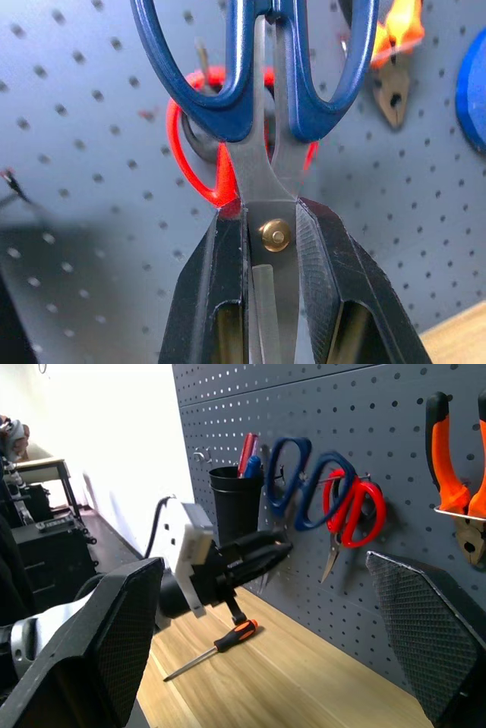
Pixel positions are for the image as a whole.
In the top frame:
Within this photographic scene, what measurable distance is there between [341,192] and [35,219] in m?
0.240

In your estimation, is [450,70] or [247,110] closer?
[247,110]

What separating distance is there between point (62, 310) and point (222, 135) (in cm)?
23.9

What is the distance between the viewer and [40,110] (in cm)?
20.3

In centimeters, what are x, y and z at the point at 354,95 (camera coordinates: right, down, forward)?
(3.7, -2.9, 9.8)

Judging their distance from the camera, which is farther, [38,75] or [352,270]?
[38,75]

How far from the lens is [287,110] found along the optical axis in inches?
3.68

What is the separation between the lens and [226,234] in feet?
0.252

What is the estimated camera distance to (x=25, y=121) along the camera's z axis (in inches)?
7.99

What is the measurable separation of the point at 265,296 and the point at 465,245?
30.3 cm

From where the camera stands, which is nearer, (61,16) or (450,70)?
(61,16)

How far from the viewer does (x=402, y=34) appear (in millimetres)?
211

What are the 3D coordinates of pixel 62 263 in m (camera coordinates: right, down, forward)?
(-0.139, 0.062, 0.229)

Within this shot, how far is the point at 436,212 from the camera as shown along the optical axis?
0.939 feet

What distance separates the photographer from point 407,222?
0.923 feet

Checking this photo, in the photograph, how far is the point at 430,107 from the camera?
0.842 feet

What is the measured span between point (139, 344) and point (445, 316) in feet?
1.027
